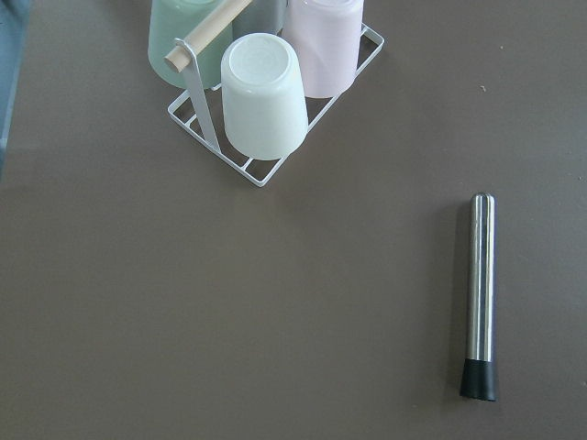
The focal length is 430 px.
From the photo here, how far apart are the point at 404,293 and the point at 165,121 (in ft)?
1.036

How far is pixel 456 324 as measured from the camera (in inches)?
17.07

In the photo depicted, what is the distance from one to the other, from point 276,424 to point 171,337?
5.10 inches

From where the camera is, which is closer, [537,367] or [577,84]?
[537,367]

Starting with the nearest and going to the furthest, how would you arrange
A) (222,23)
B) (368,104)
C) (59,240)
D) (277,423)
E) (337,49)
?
(222,23)
(337,49)
(277,423)
(59,240)
(368,104)

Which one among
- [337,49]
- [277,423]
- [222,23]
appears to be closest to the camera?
[222,23]

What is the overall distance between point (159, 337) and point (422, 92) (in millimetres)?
393

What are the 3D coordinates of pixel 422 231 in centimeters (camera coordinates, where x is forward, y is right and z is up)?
(45.5, 13.7, -1.0)

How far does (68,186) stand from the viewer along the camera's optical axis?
17.55 inches

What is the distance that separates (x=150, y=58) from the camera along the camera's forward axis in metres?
0.373

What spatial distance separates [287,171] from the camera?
1.519 ft

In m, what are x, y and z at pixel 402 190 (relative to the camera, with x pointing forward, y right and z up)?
(0.465, 0.118, 0.035)

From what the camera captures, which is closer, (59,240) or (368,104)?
(59,240)

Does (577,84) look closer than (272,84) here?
No

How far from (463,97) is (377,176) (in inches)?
5.73

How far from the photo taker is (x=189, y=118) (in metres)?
0.472

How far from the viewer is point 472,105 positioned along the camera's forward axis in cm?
49.5

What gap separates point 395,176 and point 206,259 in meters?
0.222

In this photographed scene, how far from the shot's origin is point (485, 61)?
510 mm

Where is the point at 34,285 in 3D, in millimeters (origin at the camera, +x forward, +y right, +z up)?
(420, -256, -62)

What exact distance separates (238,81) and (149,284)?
22.9 cm

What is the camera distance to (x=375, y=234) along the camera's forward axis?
452 mm

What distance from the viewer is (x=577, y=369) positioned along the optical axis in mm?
429
